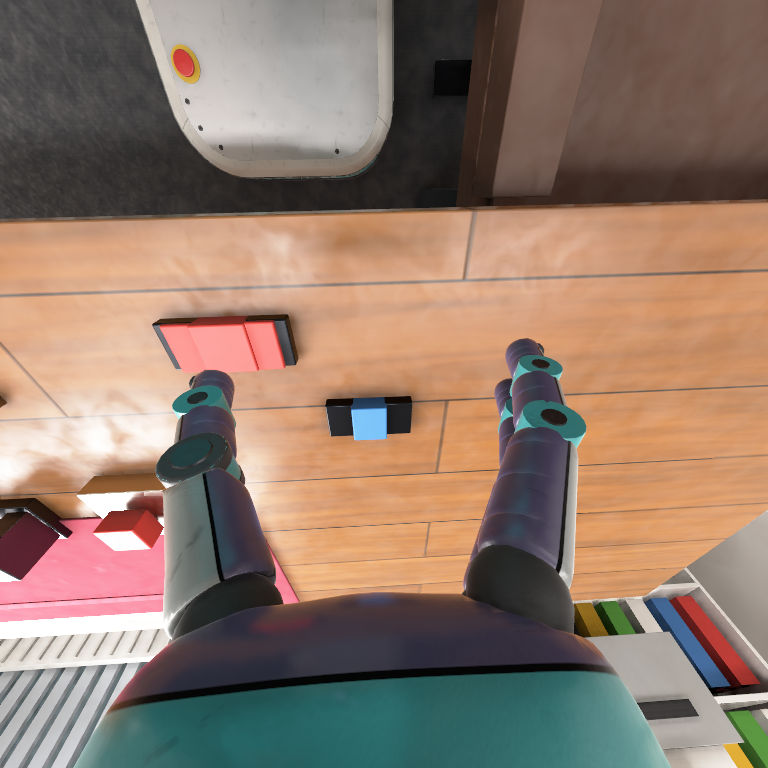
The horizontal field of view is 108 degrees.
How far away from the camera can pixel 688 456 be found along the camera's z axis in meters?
0.421

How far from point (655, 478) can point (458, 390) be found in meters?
0.403

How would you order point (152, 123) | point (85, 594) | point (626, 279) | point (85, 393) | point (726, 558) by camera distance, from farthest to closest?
point (726, 558) > point (152, 123) > point (85, 594) > point (85, 393) > point (626, 279)

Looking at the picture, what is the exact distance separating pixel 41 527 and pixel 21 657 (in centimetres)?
251.9

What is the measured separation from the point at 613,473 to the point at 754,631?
2.441 m

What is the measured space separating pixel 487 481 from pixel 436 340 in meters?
0.269

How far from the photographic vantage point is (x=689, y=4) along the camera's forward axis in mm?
303

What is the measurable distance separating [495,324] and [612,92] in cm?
34.9

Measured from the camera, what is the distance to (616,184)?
39.6 cm

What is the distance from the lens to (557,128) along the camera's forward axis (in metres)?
0.244

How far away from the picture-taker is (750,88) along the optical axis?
344 mm

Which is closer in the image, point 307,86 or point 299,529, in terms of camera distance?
point 299,529

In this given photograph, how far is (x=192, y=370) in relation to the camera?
10.65 inches

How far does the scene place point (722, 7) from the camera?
306 millimetres

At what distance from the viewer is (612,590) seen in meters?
0.748

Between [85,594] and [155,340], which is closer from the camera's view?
[155,340]

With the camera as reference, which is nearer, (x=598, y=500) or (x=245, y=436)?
(x=245, y=436)

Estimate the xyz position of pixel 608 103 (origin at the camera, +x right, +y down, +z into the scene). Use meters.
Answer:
(0.281, -0.351, 0.346)

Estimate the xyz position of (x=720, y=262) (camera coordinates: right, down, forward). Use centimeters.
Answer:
(30.9, -11.2, 25.4)

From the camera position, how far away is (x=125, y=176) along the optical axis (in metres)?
0.774

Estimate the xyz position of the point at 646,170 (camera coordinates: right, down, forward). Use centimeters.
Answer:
(36.8, -30.0, 38.8)

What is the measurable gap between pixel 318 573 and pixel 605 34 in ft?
3.083

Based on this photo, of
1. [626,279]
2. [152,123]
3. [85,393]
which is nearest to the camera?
[626,279]
